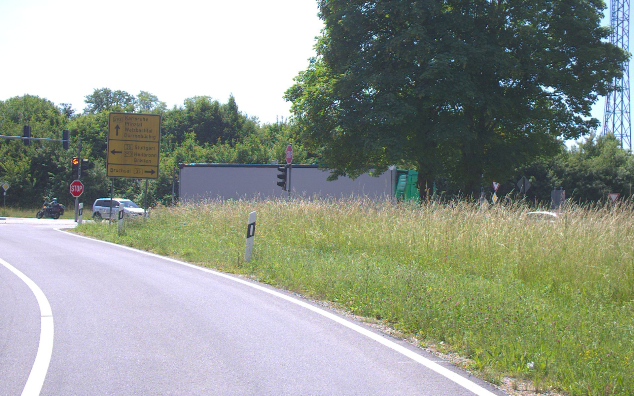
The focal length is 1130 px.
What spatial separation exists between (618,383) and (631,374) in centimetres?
36

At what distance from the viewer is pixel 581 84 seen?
4167 centimetres

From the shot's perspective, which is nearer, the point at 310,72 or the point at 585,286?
the point at 585,286

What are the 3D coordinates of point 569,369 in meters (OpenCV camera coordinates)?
(2.00, 1.37, 8.89)

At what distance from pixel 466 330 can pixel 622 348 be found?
161 centimetres

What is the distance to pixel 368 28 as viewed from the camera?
38819mm

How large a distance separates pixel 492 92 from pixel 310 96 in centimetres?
623

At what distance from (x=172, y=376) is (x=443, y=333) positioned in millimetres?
3475

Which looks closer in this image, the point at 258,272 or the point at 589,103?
the point at 258,272

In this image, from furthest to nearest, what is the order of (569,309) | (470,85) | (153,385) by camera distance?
(470,85) > (569,309) > (153,385)

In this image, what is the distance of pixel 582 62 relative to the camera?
4456cm

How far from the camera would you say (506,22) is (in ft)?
128

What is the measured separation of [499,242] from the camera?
1781cm

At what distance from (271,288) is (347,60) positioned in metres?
25.9

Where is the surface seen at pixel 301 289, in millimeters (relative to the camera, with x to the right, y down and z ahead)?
(-182, 1342, 16059)

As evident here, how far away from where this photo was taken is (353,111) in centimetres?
3783

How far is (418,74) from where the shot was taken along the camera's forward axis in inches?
1488

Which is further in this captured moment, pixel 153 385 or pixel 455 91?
pixel 455 91

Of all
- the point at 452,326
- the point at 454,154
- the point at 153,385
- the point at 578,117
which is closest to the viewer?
the point at 153,385

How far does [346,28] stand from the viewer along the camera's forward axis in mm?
39140

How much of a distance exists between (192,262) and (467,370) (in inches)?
483

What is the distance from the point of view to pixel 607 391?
7826 mm

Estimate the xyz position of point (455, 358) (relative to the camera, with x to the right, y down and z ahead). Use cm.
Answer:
(130, 150, 1041)
